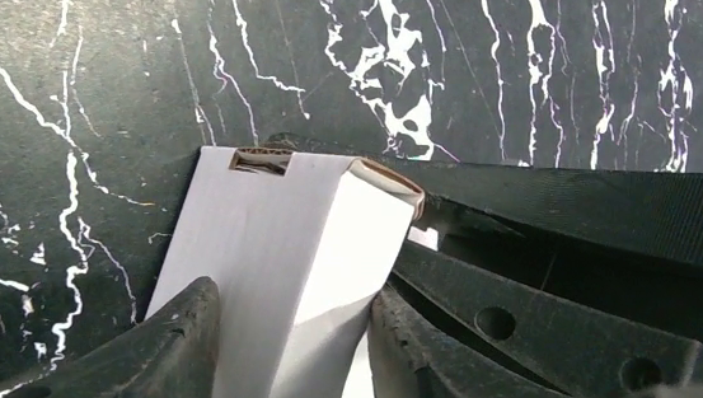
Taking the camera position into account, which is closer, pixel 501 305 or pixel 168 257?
pixel 501 305

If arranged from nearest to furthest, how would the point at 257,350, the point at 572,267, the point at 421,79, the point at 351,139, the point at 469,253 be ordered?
the point at 257,350
the point at 572,267
the point at 469,253
the point at 351,139
the point at 421,79

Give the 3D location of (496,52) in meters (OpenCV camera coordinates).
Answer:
(0.070, -0.071, 0.278)

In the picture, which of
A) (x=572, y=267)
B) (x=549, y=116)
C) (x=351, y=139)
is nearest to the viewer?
(x=572, y=267)

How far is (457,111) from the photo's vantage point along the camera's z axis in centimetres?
26.6

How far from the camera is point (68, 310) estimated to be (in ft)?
0.536

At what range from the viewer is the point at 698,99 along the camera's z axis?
43.8 cm

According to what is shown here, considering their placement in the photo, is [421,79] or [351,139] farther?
[421,79]

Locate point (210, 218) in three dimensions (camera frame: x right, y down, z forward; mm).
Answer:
(-43, 6, 165)

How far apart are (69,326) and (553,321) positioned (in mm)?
141

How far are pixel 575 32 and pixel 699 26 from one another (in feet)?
0.537

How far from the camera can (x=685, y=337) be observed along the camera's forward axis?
0.397 feet

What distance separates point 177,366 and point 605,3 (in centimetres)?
33.5

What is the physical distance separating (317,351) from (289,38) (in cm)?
12.0

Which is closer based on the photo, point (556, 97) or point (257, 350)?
point (257, 350)

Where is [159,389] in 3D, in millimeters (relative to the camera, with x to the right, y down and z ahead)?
(-26, 26, 71)

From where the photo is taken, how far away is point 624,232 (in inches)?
5.32

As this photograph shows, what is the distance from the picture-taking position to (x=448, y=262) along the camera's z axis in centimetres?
14.8

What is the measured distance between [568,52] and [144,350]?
0.296m

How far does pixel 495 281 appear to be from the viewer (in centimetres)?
14.3

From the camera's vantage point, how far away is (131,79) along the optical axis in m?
0.167

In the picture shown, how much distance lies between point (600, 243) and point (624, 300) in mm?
20

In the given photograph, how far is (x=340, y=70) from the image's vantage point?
0.219 m
